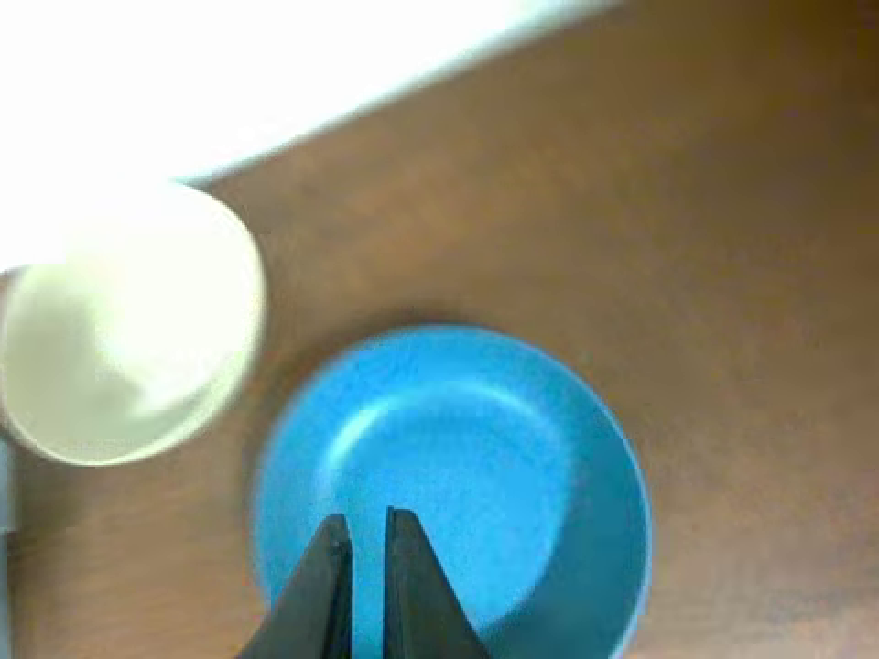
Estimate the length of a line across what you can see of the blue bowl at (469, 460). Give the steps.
Real span: about 20.7 cm
Edge pixels: (257, 492), (645, 492)
Span in pixels = 645 - 257 = 388 px
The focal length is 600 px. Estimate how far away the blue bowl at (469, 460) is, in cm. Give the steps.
Depth = focal length * real span / span in pixels = 600 * 20.7 / 388 = 32.0 cm
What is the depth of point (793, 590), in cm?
29.4
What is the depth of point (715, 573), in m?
0.305
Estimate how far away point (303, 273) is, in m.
0.434
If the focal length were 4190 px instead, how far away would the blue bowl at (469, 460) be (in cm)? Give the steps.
Depth = focal length * real span / span in pixels = 4190 * 20.7 / 388 = 223.5 cm
